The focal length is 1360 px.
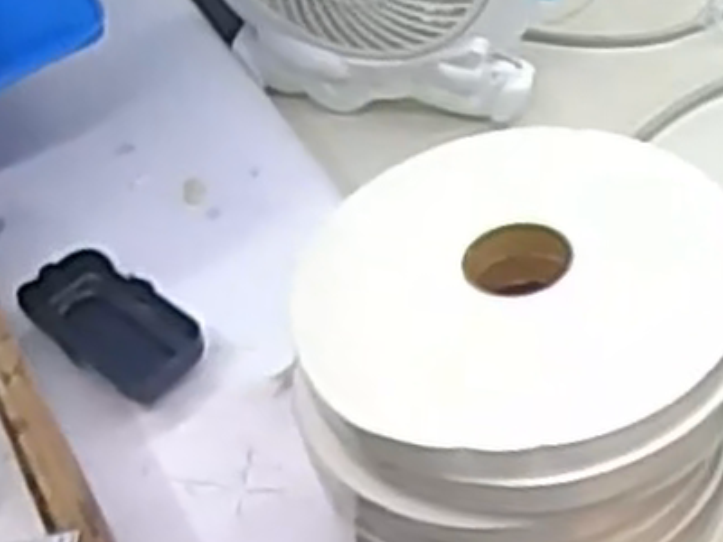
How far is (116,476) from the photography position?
66.2cm

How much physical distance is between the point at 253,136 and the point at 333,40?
0.288 feet

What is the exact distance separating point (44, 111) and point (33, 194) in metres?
0.085

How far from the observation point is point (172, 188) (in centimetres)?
80.1

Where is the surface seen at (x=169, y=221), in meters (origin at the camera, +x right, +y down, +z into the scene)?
(-0.107, -0.028, 0.781)

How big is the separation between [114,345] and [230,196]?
12.0 centimetres

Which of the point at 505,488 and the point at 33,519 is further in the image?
the point at 33,519

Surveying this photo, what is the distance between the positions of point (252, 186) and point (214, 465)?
19.8 cm

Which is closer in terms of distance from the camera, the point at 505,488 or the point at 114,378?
the point at 505,488

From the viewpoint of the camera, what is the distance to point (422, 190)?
0.514m

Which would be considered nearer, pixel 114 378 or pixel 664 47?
pixel 114 378

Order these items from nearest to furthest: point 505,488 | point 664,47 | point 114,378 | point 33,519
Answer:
point 505,488
point 33,519
point 114,378
point 664,47

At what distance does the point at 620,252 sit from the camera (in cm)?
48.1

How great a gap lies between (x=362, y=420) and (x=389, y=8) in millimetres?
438

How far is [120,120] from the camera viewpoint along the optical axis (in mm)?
859

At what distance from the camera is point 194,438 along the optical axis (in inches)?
26.69

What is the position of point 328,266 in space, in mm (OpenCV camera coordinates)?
(-12, -2, 493)

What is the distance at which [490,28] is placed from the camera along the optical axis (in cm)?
84.8

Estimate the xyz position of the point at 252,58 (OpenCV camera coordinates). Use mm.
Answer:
(-73, -143, 925)

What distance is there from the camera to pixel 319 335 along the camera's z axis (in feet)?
1.562

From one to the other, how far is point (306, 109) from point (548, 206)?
455 mm

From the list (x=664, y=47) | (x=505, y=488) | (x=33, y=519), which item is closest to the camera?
(x=505, y=488)

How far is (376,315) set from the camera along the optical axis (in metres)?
0.477
